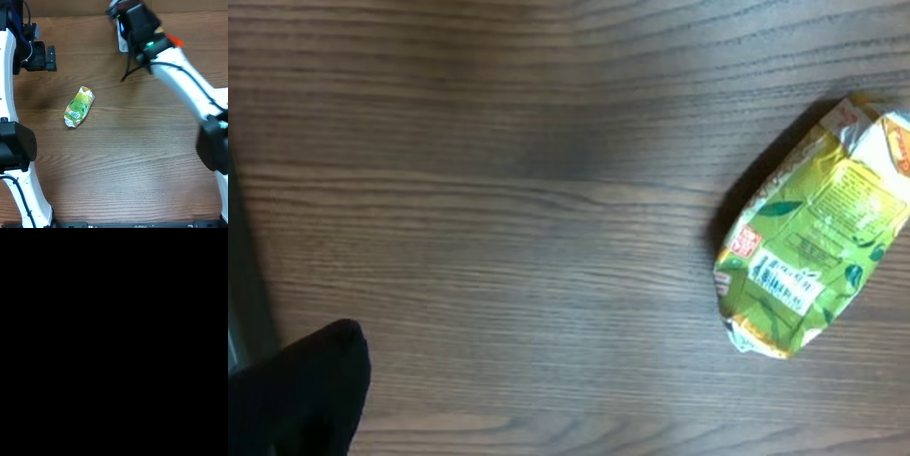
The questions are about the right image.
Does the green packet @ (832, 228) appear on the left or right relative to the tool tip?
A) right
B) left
A) right
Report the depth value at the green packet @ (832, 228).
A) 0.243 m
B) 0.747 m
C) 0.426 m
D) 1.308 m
A) 0.243 m
